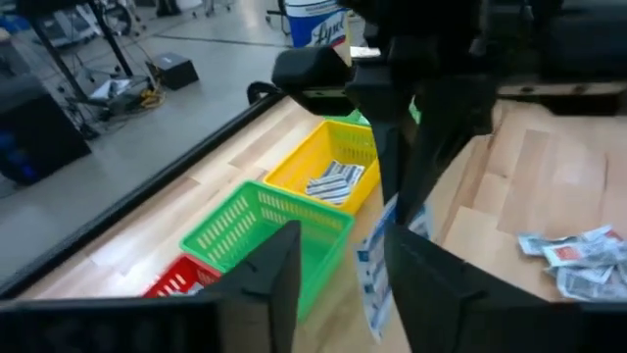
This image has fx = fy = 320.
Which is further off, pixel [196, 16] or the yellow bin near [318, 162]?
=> pixel [196, 16]
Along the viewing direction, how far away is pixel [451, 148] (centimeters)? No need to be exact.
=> 17cm
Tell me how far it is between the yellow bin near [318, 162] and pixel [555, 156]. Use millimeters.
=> 321mm
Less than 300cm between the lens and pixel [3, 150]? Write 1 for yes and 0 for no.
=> 1
